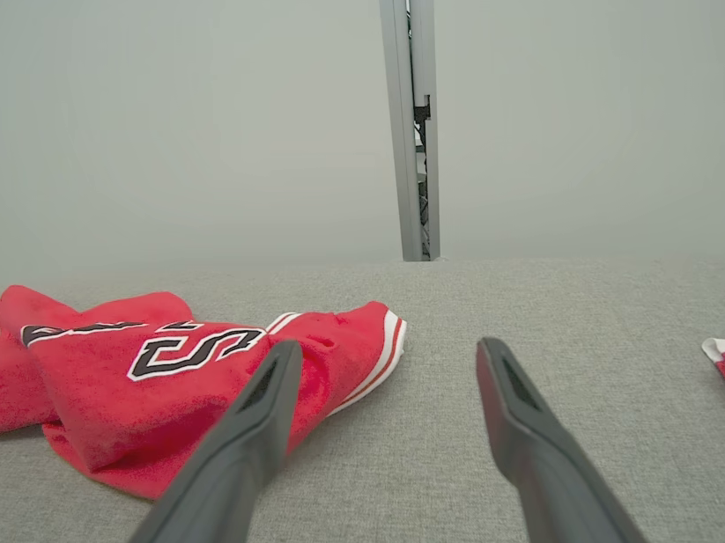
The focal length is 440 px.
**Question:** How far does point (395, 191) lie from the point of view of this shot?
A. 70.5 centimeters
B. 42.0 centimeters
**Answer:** A. 70.5 centimeters

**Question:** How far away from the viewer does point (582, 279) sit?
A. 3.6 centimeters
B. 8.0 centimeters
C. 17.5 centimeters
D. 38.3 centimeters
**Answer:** D. 38.3 centimeters

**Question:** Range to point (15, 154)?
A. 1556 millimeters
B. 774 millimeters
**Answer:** B. 774 millimeters

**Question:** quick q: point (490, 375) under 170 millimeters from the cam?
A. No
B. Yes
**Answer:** B. Yes

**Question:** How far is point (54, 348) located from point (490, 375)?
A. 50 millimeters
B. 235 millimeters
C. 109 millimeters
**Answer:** B. 235 millimeters

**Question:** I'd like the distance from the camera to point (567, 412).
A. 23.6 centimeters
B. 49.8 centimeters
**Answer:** A. 23.6 centimeters

